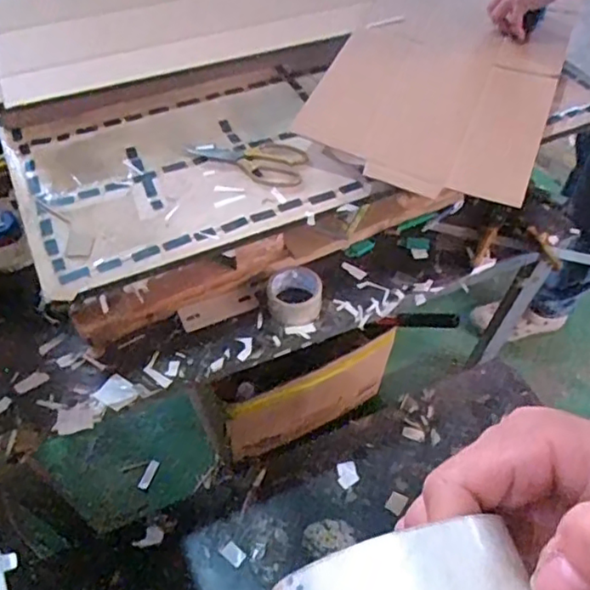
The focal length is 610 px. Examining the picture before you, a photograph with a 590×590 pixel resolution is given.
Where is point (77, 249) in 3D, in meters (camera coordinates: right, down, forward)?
(-0.315, -0.066, 0.892)

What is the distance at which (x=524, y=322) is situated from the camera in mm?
1779

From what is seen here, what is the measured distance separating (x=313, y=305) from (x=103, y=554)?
0.691 m

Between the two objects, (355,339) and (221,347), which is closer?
(221,347)

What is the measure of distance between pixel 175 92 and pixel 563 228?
774mm

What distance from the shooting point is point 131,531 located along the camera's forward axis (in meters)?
1.307

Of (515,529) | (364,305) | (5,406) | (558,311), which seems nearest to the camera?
(515,529)

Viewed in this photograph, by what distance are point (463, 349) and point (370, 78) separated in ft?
2.971

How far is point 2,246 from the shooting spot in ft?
3.752

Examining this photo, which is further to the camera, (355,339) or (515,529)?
(355,339)

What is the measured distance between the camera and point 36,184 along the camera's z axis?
0.980m

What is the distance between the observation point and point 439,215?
121.7 cm

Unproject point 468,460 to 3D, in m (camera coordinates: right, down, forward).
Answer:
(0.061, 0.058, 0.214)

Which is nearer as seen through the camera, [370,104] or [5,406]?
[5,406]

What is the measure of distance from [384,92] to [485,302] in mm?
868

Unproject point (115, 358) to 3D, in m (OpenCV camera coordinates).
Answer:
(-0.296, 0.104, 1.012)

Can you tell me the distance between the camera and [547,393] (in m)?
1.787

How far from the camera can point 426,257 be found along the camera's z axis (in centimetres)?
116.4

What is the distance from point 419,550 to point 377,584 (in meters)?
0.016

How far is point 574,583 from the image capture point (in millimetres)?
188

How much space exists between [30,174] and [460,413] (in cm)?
110.7

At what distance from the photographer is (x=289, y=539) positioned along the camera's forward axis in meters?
1.335

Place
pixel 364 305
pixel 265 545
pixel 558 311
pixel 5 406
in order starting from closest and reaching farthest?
pixel 5 406 → pixel 364 305 → pixel 265 545 → pixel 558 311
